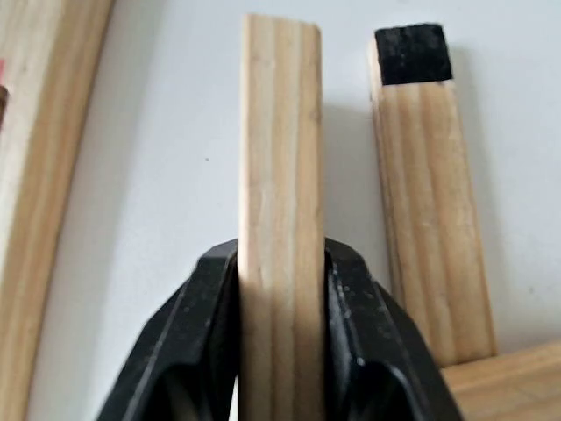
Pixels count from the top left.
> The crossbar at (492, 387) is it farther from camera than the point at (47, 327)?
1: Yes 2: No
2: No
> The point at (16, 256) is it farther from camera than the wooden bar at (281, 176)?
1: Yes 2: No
1: Yes
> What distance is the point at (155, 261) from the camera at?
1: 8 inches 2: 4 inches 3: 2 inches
2: 4 inches
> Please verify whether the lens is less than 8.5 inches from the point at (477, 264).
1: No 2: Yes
2: Yes
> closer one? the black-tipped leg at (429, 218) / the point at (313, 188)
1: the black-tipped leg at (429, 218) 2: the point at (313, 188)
2: the point at (313, 188)
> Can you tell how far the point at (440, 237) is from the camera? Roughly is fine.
4 inches
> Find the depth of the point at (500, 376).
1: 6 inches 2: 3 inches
2: 3 inches
